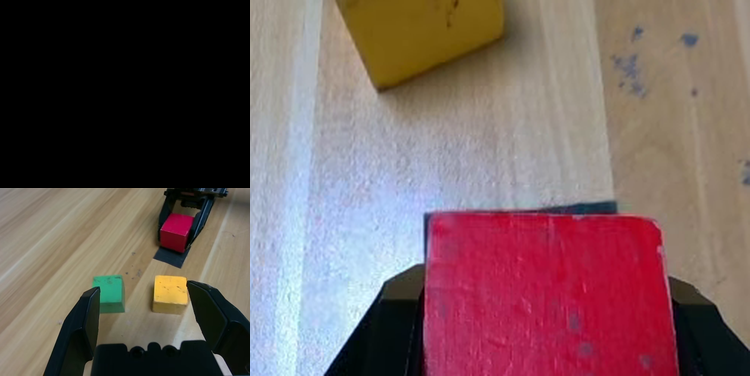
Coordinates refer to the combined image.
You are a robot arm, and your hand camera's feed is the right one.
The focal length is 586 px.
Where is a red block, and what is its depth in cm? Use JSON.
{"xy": [547, 335], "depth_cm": 10.3}
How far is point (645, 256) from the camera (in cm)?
10.9
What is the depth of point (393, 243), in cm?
15.3
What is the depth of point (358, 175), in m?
0.16
